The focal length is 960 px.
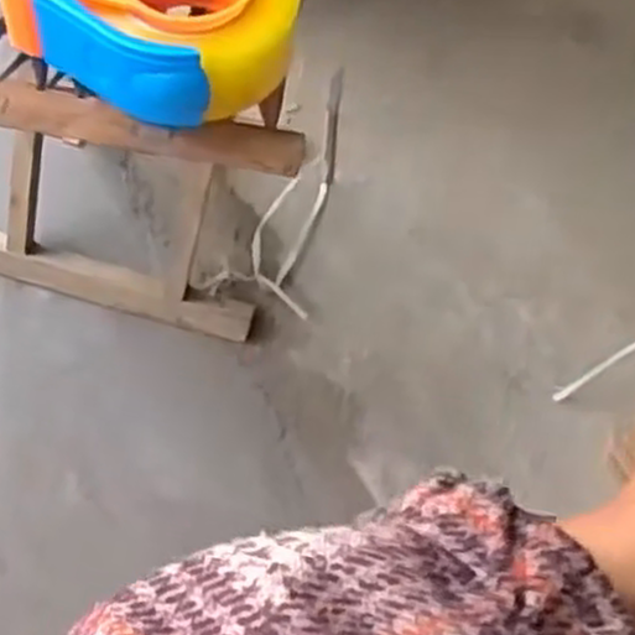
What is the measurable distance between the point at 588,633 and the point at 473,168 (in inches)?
27.20

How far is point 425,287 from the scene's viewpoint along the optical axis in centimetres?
86.6

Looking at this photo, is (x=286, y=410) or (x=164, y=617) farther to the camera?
(x=286, y=410)

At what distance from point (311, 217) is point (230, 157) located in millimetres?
301

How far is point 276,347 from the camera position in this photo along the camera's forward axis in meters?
0.82

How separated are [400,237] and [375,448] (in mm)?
198

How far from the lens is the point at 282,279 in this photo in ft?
2.78

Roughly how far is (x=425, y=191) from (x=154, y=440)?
13.24 inches

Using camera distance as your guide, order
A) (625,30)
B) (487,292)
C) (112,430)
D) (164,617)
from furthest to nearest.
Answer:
(625,30)
(487,292)
(112,430)
(164,617)

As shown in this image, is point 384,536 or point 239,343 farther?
point 239,343

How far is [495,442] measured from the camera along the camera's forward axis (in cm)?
81.2

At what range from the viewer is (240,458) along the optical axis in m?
0.78

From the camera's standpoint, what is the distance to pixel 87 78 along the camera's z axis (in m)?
0.57

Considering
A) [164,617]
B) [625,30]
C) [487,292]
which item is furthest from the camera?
[625,30]

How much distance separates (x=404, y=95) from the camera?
940 mm

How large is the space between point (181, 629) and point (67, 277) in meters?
0.59

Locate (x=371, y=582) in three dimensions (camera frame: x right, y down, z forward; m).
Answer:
(0.013, 0.067, 0.245)

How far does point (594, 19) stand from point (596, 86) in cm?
8.1

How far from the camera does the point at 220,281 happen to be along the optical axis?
826mm

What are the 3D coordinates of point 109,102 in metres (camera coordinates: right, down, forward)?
(-0.125, -0.130, 0.569)

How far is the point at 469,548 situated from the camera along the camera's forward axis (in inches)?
10.65

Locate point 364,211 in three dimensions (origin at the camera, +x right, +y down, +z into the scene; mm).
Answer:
(40, -95, 888)
